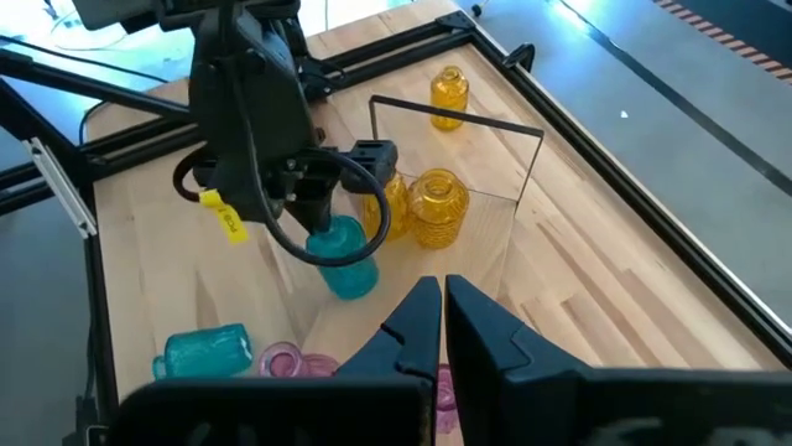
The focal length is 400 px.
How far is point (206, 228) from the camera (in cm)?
60.0
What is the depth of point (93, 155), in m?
0.664
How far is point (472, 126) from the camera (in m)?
0.685
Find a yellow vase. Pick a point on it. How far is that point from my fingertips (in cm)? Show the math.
Where the fingertips would meet: pixel (443, 290), depth ≈ 10.9 cm
Yellow vase: pixel (438, 192), depth ≈ 44.5 cm
Ahead = object depth - fingertip depth = 44.5 - 10.9 = 33.6 cm
Right of the fingertips ≈ 2.8 cm
Down from the fingertips ≈ -5.1 cm
Distance = √(ahead² + right² + down²) = √(33.6² + 2.8² + (-5.1)²) = 34.1 cm
